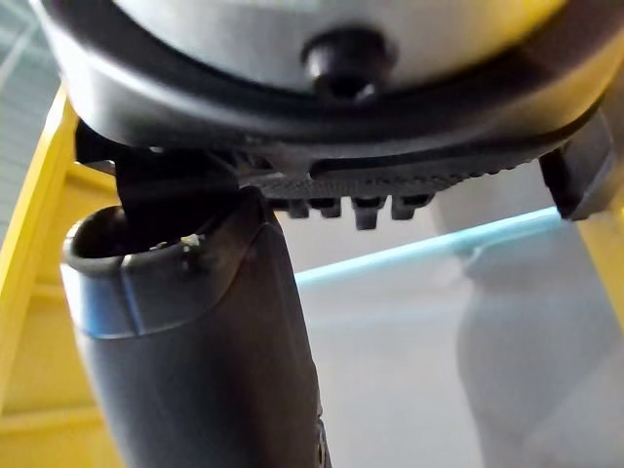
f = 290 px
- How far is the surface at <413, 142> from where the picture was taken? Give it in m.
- The camera is 0.063 m from the surface at <413, 142>.
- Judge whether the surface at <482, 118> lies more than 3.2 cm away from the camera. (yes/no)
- yes
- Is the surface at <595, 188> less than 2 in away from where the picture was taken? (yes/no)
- no
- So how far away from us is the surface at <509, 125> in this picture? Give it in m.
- 0.064 m.
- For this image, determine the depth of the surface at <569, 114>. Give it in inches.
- Maybe 2.6 in.
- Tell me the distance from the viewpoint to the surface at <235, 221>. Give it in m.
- Roughly 0.071 m.
